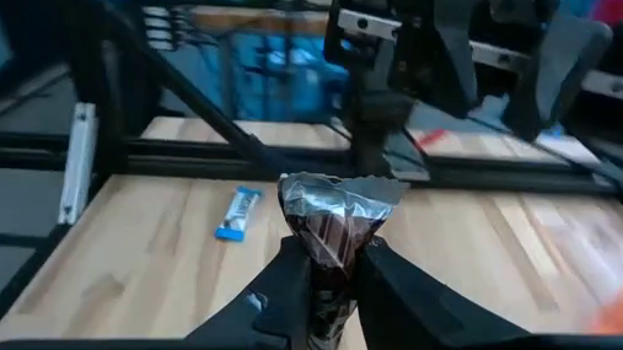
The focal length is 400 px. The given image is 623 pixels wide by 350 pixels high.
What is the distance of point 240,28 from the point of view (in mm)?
1561

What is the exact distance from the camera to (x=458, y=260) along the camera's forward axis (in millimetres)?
452

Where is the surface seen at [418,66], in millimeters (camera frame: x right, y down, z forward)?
(57, -57, 216)

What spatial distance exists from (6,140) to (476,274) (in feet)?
2.20

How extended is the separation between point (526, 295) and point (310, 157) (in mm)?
322

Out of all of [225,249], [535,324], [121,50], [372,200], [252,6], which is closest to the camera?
[372,200]

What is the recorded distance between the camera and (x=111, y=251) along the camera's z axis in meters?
0.43

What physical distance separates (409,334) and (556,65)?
16.5 cm

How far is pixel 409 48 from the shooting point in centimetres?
21.6

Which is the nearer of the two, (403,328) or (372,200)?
(403,328)

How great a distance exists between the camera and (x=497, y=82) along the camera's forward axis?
0.23 meters

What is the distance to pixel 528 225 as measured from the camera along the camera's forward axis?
20.21 inches

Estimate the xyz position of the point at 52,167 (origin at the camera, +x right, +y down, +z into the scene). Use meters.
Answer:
(-0.366, -0.010, 0.553)

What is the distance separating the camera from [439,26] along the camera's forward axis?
19.8cm

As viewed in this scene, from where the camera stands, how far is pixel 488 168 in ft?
1.96

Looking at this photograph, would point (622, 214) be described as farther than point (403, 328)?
Yes

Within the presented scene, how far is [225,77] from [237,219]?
128.9 cm
